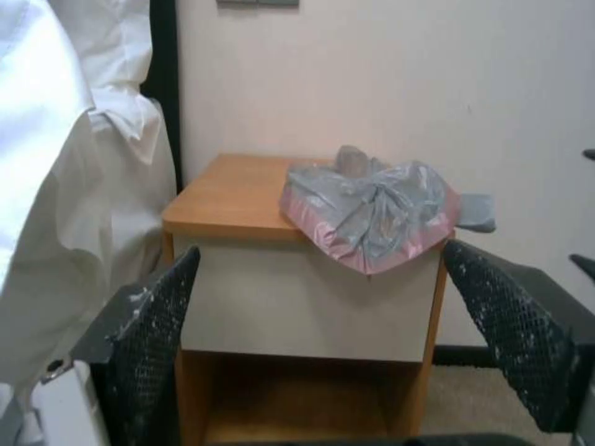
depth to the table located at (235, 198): 47.2 cm
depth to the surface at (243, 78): 66.5 cm
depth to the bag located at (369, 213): 38.7 cm
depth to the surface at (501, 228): 76.7 cm
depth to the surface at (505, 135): 70.2 cm
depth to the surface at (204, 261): 42.3 cm
